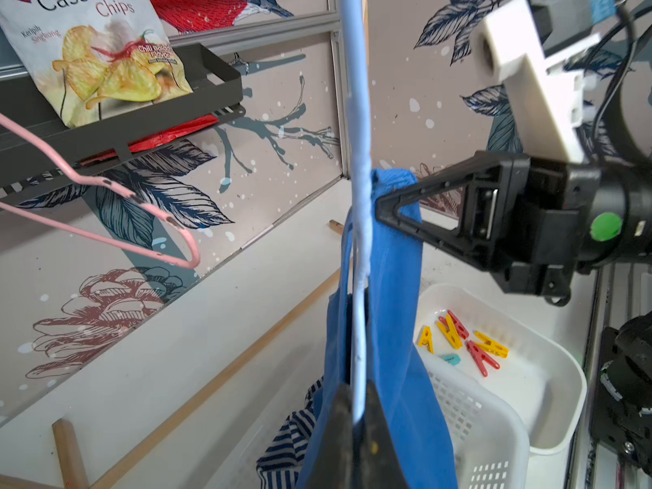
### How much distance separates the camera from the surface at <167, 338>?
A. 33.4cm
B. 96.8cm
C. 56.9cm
C

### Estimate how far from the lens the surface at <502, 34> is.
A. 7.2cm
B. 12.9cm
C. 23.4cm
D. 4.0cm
B

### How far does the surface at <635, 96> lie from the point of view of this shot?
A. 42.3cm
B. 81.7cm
A

